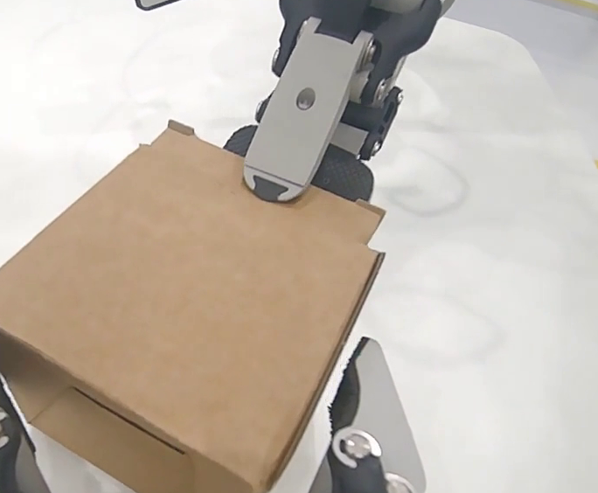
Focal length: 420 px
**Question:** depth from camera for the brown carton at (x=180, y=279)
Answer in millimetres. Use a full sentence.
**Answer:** From the lens, the brown carton at (x=180, y=279) is about 105 millimeters away.

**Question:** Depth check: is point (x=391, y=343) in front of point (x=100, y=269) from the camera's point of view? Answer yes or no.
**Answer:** no

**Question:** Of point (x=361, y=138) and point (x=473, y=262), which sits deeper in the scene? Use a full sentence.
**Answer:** Of the pair point (x=361, y=138) and point (x=473, y=262), the one farther out is point (x=473, y=262).

